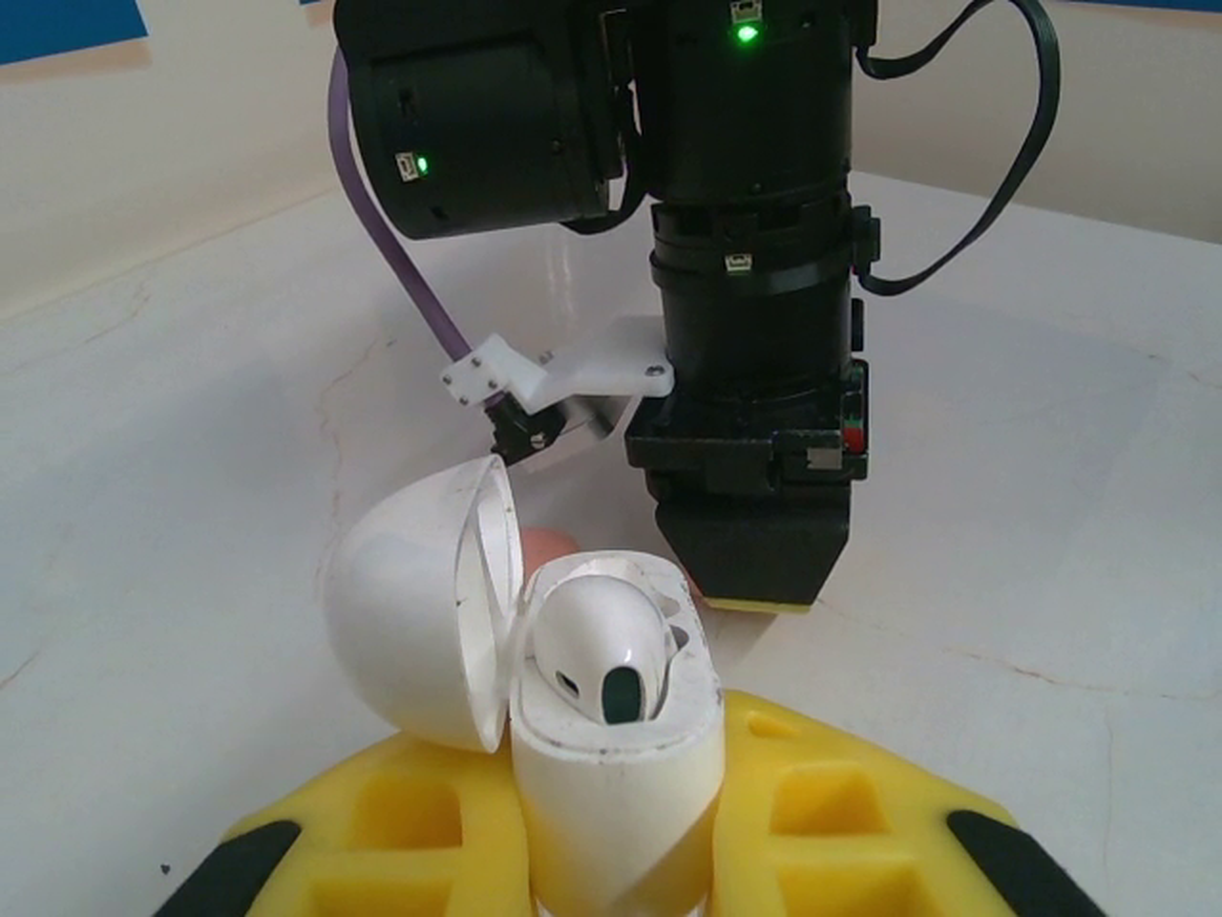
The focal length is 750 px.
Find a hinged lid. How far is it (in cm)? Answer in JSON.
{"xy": [422, 602], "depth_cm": 6.3}
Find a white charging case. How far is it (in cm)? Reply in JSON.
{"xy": [631, 805], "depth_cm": 6.2}
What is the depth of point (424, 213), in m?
0.201
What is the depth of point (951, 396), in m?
0.387
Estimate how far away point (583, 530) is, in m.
0.321
